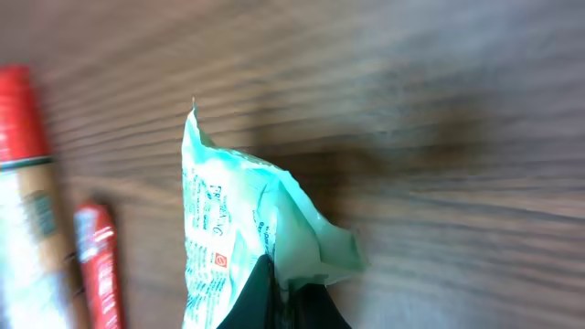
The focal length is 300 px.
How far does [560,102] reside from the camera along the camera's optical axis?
0.10m

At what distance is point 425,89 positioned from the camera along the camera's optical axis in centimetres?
11.1

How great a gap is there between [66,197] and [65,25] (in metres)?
0.12

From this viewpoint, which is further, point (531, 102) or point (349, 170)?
point (349, 170)

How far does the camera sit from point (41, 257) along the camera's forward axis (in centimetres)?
20.8

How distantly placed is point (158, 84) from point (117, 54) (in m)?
0.04

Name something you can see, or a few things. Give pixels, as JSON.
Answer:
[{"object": "green packet", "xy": [228, 219]}]

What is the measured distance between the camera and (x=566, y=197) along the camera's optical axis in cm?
10.1

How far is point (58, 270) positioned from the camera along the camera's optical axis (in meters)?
0.22

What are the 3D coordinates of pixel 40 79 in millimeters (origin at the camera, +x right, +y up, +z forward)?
(-172, 58, 203)

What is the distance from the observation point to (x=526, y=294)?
11.1 cm

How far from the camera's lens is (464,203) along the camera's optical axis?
0.11 meters

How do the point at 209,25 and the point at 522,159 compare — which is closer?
the point at 522,159

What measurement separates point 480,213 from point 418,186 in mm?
24

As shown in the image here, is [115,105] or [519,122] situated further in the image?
[115,105]

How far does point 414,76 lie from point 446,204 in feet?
0.17

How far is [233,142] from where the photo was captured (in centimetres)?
15.0

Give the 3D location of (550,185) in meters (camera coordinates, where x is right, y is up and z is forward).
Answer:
(0.090, -0.008, 0.102)
